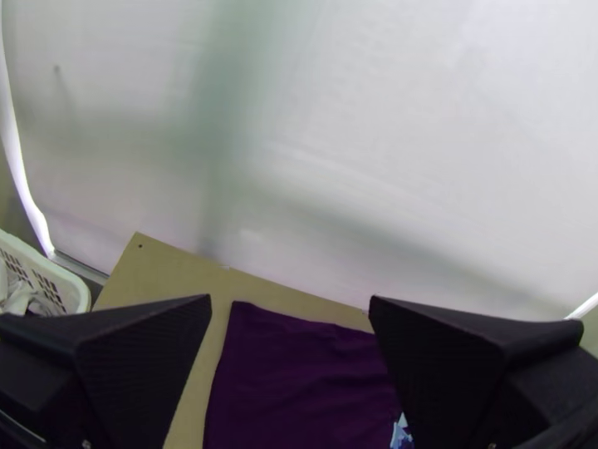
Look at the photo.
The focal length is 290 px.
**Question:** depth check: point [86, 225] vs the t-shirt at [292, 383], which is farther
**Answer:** Point [86, 225].

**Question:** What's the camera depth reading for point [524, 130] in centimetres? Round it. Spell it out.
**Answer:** Thirty-two centimetres.

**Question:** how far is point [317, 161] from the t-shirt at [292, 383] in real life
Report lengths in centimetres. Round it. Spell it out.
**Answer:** Thirty-four centimetres.

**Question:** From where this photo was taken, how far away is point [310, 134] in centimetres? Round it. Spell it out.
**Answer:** Thirty-nine centimetres.

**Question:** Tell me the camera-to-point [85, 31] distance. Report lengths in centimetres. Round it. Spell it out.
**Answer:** Twenty-six centimetres.

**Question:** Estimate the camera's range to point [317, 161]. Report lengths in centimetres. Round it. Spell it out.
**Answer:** Forty-two centimetres.

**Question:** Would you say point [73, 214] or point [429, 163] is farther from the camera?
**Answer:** Point [73, 214].

